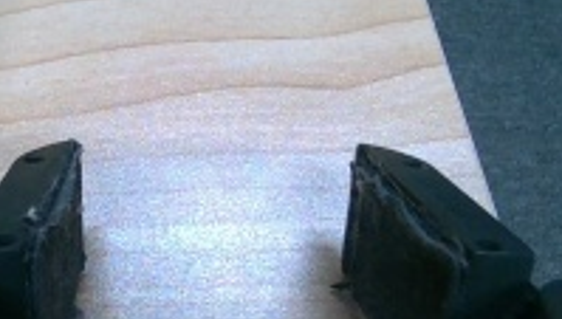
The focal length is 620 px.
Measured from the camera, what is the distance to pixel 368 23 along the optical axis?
5.89 inches

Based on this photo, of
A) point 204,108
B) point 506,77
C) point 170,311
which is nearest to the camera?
point 170,311

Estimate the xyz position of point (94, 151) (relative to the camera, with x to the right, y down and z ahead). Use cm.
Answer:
(-3.8, -0.2, 12.0)

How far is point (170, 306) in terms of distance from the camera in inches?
4.27

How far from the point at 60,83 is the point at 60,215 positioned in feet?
0.19

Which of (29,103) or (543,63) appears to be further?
(543,63)

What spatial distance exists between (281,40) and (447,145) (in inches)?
1.67

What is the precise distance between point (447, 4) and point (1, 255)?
3.125ft

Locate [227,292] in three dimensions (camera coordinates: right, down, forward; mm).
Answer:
(-10, 24, 112)

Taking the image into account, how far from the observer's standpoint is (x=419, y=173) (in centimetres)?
9.1

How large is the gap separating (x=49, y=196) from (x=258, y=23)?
8.0 cm

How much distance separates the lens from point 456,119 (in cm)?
14.0

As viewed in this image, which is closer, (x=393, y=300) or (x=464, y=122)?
(x=393, y=300)

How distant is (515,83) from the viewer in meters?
0.89

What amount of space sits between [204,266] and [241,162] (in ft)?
0.08

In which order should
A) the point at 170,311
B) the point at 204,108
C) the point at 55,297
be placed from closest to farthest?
the point at 55,297
the point at 170,311
the point at 204,108

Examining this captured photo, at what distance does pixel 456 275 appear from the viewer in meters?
0.07

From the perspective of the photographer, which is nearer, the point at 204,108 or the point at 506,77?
the point at 204,108

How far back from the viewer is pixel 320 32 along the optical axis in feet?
0.48

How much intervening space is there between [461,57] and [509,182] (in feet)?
0.64

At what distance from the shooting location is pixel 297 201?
0.12 meters

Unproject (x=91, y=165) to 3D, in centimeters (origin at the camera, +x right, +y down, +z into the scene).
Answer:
(-3.8, 0.1, 11.9)

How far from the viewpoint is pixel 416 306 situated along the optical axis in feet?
0.26
